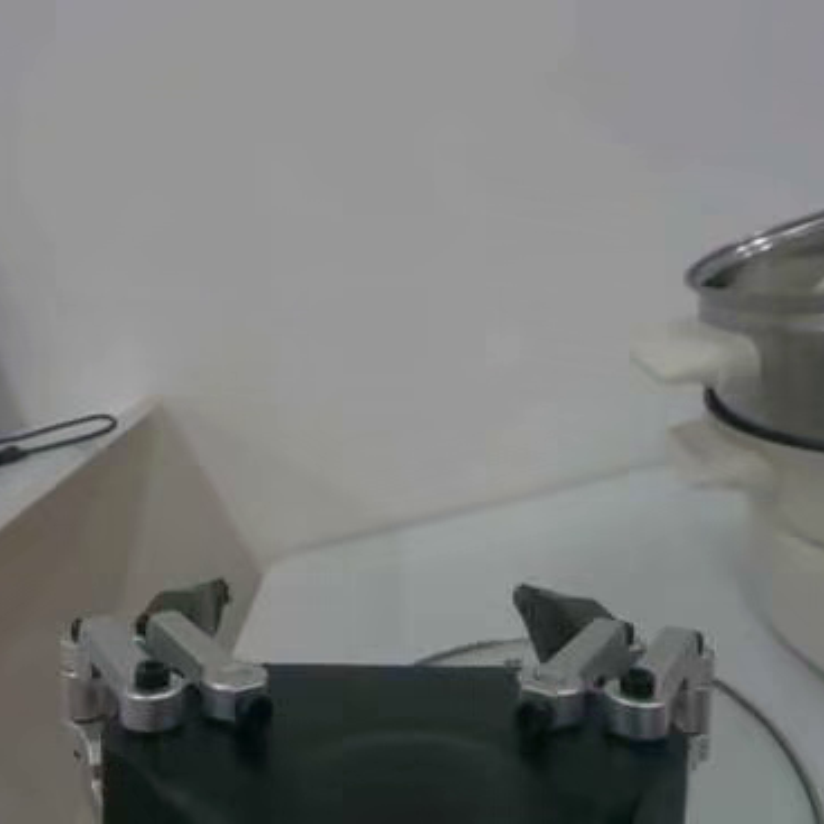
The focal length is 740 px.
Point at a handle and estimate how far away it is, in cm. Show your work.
Location: (688, 352)
Opposite edges: (634, 346), (757, 357)
Apparent size = sqrt((757 - 634)^2 + (357 - 346)^2) = 123 px
Physical size: about 6.5 cm
Distance from the camera = focal length * physical size / apparent size = 740 * 6.5 / 123 = 39.1 cm
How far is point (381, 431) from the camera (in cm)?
72.5
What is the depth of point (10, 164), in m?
0.703
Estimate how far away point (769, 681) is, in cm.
40.9
